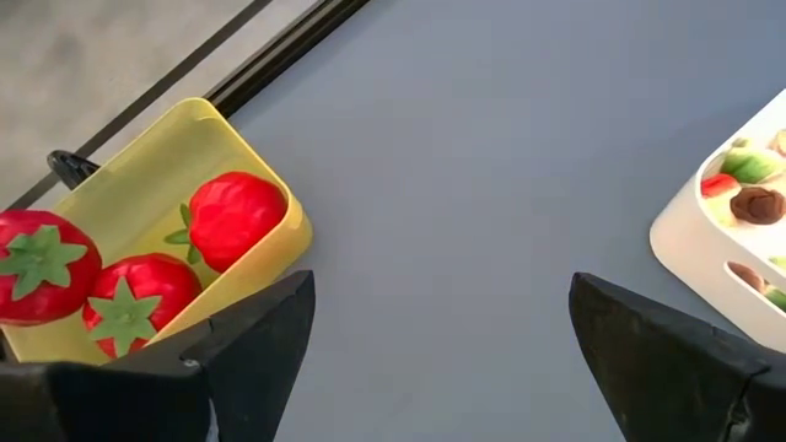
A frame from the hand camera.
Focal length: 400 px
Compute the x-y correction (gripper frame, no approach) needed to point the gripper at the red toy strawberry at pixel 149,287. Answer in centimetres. Left 16.5cm, down 6.5cm
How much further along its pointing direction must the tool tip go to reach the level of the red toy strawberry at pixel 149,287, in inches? 4.8in
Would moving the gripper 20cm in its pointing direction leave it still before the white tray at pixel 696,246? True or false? False
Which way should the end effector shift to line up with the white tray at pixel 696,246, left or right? Right
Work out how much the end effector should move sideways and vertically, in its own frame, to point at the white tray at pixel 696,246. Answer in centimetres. Right 14.3cm, down 2.3cm
